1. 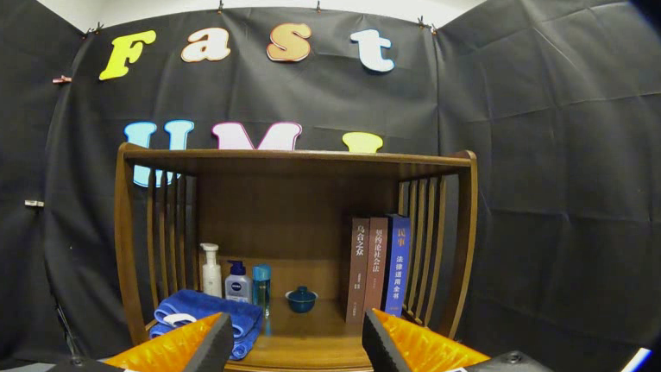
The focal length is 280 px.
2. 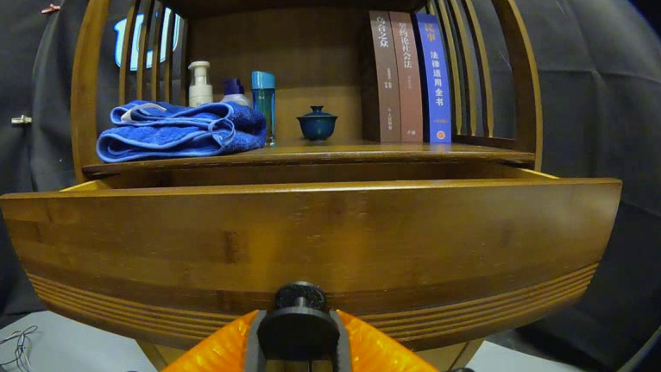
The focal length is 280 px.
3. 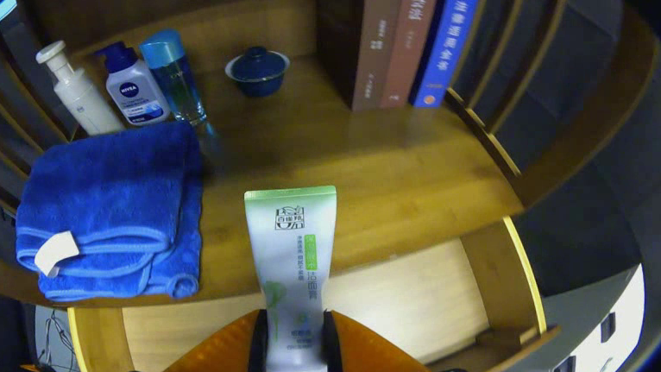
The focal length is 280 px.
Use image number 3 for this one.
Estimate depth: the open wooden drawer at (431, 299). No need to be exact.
About 31 centimeters
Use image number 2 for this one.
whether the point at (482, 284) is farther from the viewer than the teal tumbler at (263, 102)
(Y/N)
N
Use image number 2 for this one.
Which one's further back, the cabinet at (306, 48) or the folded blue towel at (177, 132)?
The cabinet
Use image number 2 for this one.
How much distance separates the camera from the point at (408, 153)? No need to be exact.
About 25 centimeters
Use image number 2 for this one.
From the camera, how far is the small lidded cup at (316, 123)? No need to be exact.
About 46 centimeters
